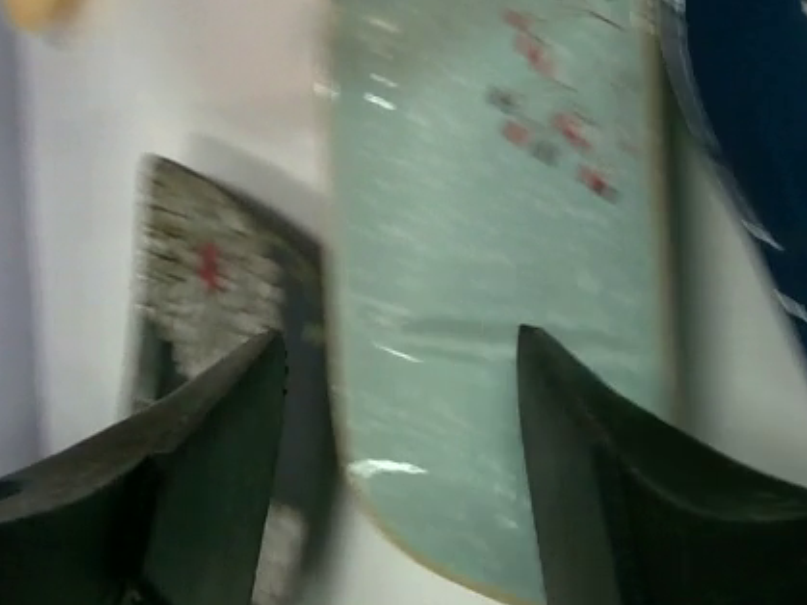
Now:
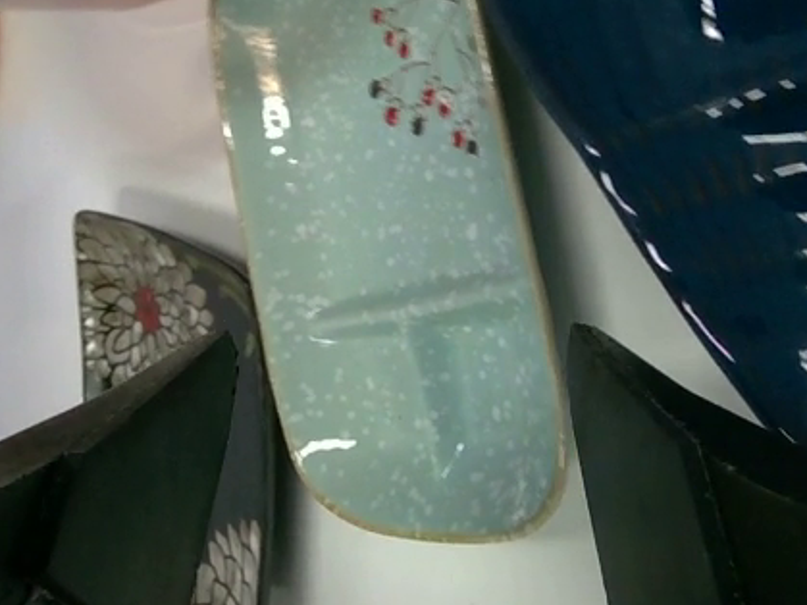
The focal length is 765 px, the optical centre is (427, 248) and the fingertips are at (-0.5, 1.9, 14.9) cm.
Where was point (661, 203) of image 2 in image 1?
out of view
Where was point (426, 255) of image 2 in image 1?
[531, 293]
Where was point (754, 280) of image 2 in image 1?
out of view
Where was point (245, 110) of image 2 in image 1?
[350, 92]
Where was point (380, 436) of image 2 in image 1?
[447, 468]
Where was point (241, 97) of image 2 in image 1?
[349, 77]
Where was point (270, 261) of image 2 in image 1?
[350, 255]
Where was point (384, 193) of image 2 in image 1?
[491, 215]
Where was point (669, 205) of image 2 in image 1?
out of view
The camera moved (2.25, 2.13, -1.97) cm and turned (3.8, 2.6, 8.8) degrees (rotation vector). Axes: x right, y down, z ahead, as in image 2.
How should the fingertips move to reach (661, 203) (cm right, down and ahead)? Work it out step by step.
In image 1: out of view, so can't triangulate
Depth by eye ~ 15.9 cm
Right of the camera = (x - centre x) * depth / focal length = (661 - 427) * 15.9 / 765 = 4.9 cm
Down from the camera = (y - centre y) * depth / focal length = (203 - 248) * 15.9 / 765 = -0.9 cm
Offset = (right, down, depth) - fingertips = (4.9, -0.9, 15.9) - (-0.5, 1.9, 14.9) = (5.4, -2.8, 1.0) cm
Between the fingers? no
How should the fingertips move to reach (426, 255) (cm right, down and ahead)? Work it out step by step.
In image 1: (531, 293)
Lens distortion: small
Without the rotation = (531, 293) rotated by (-3.8, -2.6, -8.8) degrees = (506, 330)
Shift in x = 506 - 426 = 80 px
Pixels from centre = 506 - 427 = 79 px
Depth = (focal length * move right - pixels from centre * move ahead) / shift = (765 * 2.25 - 79 * (-1.97)) / 80 = (1721.25 - (-155.63)) / 80 = 1876.88 / 80 = 23.5 cm
Right of the camera = (x - centre x) * depth / focal length = (426 - 427) * 23.5 / 765 = 0.0 cm
Down from the camera = (y - centre y) * depth / focal length = (255 - 248) * 23.5 / 765 = 0.2 cm
Offset = (right, down, depth) - fingertips = (0.0, 0.2, 23.5) - (-0.5, 1.9, 14.9) = (0.5, -1.7, 8.6) cm
Between the fingers? no
